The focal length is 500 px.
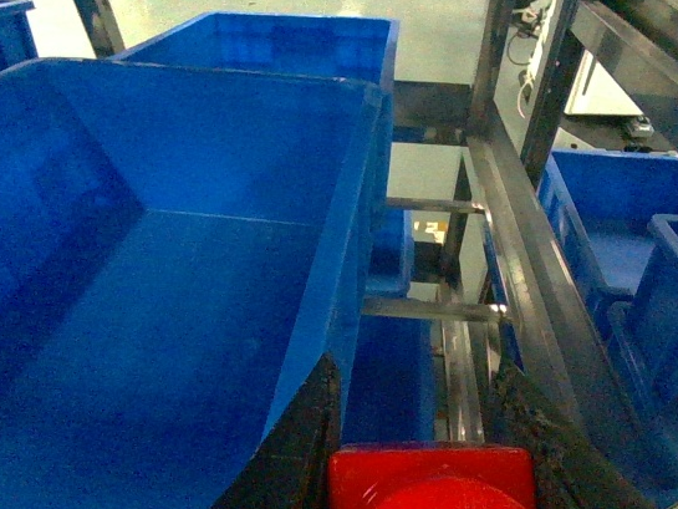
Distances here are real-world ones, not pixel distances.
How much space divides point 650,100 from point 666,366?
1.120 ft

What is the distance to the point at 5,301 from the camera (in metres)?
0.462

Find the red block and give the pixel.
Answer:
(429, 495)

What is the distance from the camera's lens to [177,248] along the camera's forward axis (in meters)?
0.520

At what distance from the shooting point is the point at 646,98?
1.548 ft

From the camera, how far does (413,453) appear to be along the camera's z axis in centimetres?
7.7

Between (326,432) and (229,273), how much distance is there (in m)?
0.431

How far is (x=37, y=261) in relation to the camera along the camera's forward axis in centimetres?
49.3

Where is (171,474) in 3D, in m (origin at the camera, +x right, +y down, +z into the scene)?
(-0.114, 0.150, 0.343)

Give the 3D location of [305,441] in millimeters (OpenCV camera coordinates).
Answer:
(-5, 27, 73)

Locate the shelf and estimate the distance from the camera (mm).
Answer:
(511, 234), 594 mm

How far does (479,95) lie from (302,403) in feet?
2.813

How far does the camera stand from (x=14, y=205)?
0.456m

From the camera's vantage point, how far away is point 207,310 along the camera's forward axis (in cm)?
45.9

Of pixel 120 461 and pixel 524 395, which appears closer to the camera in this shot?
pixel 524 395

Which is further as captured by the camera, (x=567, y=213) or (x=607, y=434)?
(x=567, y=213)

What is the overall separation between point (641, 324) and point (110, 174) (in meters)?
0.691

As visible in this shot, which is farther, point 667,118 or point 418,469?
point 667,118

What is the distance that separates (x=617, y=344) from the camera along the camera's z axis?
694mm
